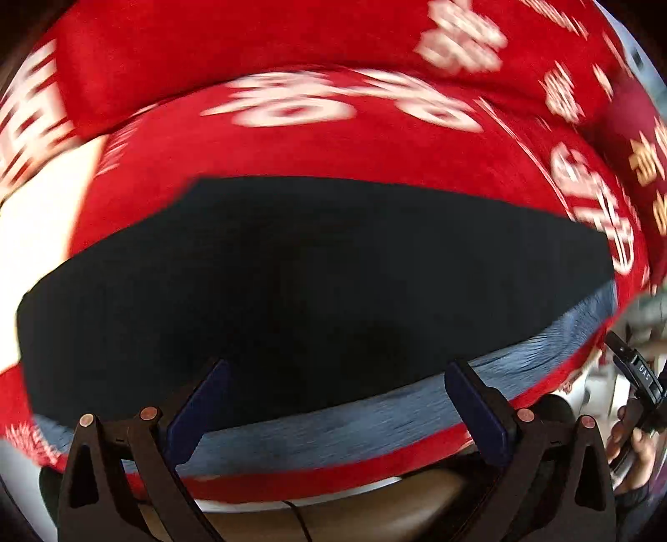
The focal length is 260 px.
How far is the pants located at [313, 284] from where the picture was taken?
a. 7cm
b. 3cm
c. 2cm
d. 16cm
d.
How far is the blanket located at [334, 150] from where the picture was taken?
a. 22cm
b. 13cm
a.
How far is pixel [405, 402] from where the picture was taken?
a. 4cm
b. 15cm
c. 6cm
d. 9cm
b.
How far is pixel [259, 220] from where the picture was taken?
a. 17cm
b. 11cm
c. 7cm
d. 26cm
a.
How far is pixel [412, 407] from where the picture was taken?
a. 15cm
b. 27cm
a.
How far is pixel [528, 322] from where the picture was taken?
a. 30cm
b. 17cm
b.
